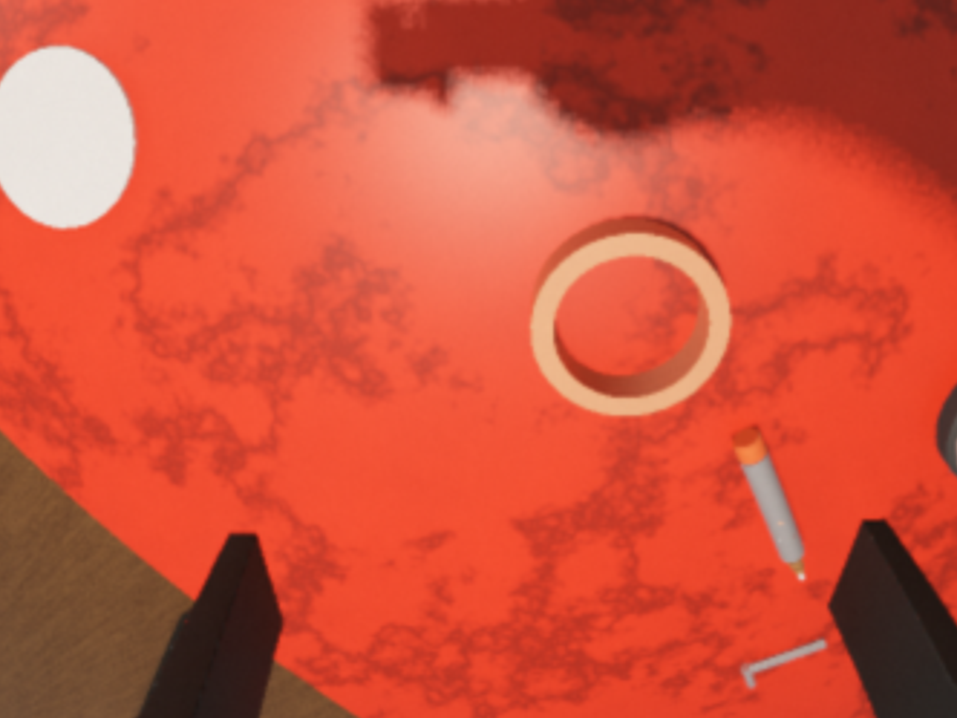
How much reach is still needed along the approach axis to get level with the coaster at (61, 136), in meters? ~0.260 m.
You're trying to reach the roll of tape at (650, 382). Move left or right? Right.
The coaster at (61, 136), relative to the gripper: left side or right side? Left.
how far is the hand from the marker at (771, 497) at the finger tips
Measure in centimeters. ~33.2 cm.
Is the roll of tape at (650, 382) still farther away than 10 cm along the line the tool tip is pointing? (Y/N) Y.
